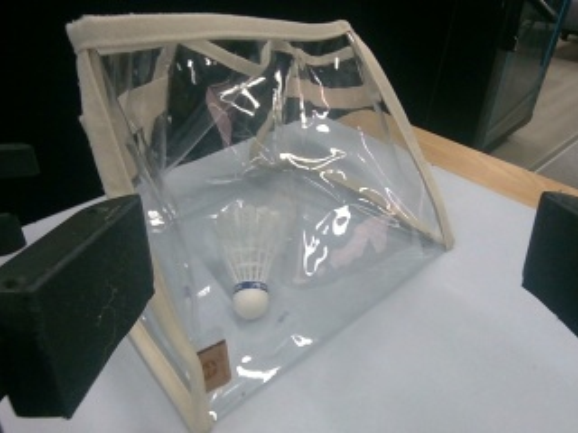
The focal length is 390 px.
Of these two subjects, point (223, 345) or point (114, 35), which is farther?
point (223, 345)

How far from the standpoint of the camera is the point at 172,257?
34.8 centimetres

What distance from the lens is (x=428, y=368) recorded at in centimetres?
25.4

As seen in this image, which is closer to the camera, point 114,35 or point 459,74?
point 114,35

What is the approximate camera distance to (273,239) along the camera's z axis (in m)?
0.36

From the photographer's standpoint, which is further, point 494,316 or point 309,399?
point 494,316

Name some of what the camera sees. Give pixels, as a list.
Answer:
- white feather shuttlecock [251,248]

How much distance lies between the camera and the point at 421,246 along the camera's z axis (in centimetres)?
34.2

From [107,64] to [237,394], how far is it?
199 millimetres

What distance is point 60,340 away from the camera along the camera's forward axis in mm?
63

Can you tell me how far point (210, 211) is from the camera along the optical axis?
396 millimetres

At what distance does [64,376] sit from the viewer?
63 millimetres

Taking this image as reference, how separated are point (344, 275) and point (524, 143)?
1931 millimetres

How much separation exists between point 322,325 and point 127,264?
0.729 feet

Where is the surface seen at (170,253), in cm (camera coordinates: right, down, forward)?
(-10.3, 3.3, 35.1)

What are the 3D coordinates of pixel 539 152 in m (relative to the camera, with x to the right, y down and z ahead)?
(1.178, -0.302, 1.777)

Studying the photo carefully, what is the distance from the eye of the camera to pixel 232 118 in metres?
0.39
